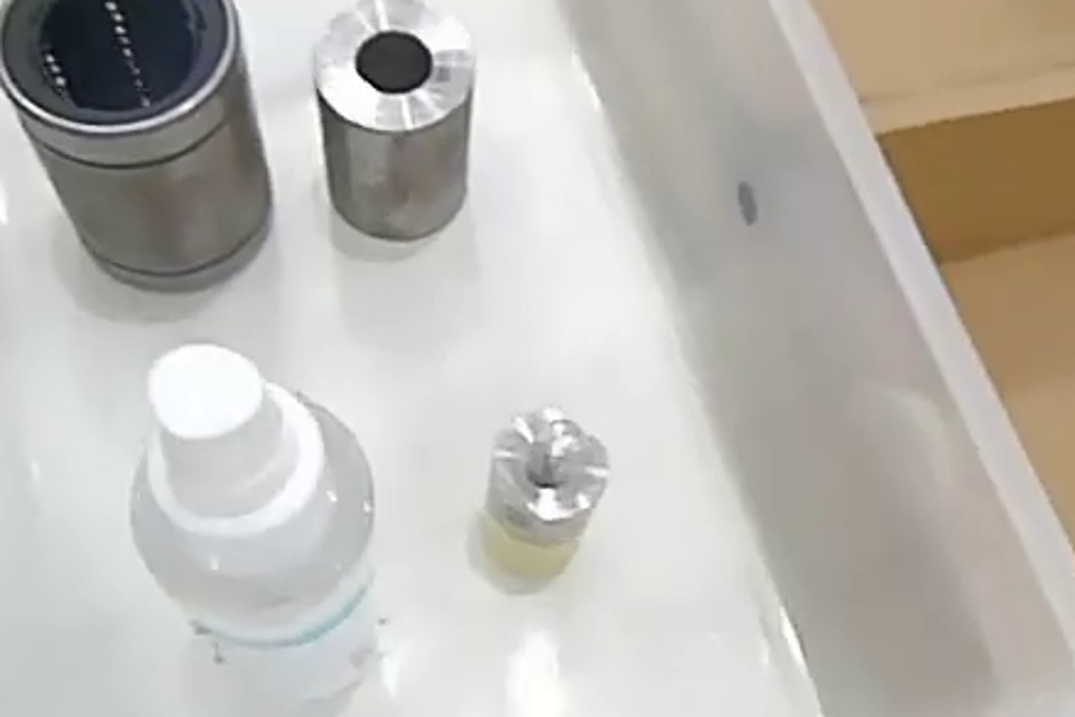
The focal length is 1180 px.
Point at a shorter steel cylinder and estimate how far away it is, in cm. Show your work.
Location: (391, 124)
Endpoints: (317, 111), (468, 124)
Size in the image = √((468 - 317)² + (124 - 111)²) = 152 px
Actual size ≈ 3.5 cm
Distance = focal length · actual size / size in the image = 1180 · 3.5 / 152 = 27.2 cm
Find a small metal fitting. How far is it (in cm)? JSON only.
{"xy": [541, 494], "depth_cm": 25.2}
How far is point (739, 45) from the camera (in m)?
0.254
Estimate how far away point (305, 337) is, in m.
0.309
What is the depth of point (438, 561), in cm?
29.4
